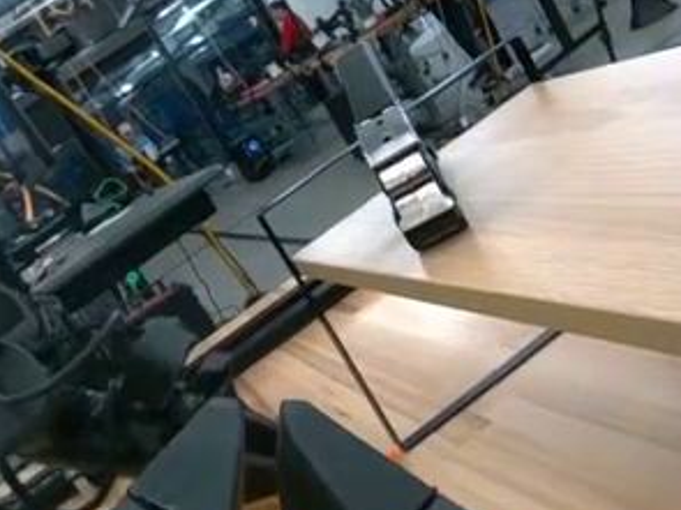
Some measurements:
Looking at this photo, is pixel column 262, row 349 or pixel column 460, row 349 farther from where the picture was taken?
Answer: pixel column 262, row 349
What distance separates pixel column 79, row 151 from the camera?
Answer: 154.5 cm
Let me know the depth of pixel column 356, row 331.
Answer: 70.9 cm
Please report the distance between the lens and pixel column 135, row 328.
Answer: 47.4 cm
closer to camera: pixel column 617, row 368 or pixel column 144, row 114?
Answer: pixel column 617, row 368
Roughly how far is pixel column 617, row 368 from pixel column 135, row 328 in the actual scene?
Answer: 29.2 cm
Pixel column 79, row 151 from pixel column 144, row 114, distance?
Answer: 342.2 cm
